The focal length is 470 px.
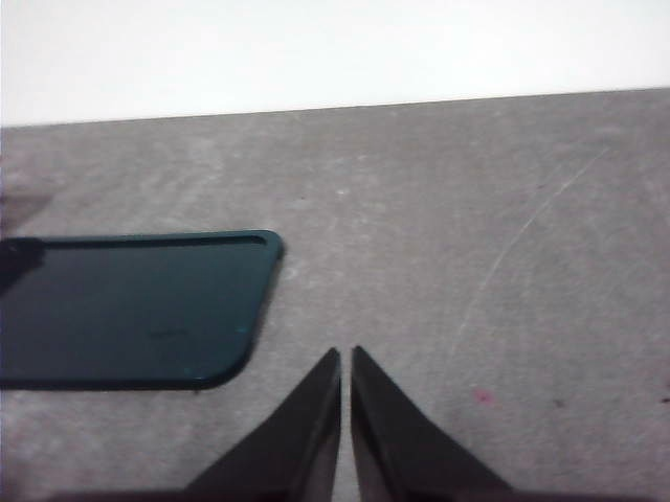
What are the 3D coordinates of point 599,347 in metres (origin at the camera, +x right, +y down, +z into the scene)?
(0.147, 0.057, 0.273)

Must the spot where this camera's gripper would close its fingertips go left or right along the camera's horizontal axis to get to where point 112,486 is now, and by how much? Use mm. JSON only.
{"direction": "left", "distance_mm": 111}

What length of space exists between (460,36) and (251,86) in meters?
0.299

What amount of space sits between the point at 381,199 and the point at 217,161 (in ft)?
0.748

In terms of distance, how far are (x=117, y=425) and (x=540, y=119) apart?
0.565 meters

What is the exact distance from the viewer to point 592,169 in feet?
1.531

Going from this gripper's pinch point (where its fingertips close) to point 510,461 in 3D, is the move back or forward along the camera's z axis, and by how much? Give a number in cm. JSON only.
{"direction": "forward", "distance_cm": 9.7}

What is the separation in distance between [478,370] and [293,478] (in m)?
0.218

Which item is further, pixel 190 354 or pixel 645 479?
pixel 190 354

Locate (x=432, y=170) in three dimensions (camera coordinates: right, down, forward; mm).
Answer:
(94, -83, 495)

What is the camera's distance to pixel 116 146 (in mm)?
636

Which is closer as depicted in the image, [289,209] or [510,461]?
[510,461]

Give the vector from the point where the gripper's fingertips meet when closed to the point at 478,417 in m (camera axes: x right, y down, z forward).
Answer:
(0.068, 0.056, 0.118)

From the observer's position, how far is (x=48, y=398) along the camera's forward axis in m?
0.276

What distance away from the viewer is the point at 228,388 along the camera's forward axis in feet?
0.890

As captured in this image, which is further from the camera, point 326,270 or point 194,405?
point 326,270

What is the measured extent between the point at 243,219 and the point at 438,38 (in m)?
0.393

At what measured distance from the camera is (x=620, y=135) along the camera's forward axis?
533 mm

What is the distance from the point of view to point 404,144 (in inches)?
22.09

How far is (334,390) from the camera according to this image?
0.323ft

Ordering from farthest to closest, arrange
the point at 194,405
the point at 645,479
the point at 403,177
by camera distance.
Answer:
1. the point at 403,177
2. the point at 194,405
3. the point at 645,479

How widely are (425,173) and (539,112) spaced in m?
0.235

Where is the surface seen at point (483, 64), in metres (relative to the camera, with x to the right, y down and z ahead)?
(0.193, -0.256, 0.654)

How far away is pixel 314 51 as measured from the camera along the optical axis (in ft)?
2.162

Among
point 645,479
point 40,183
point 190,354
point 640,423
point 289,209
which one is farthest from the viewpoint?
point 40,183

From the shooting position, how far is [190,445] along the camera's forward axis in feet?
0.795

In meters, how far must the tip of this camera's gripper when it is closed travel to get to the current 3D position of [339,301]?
0.206
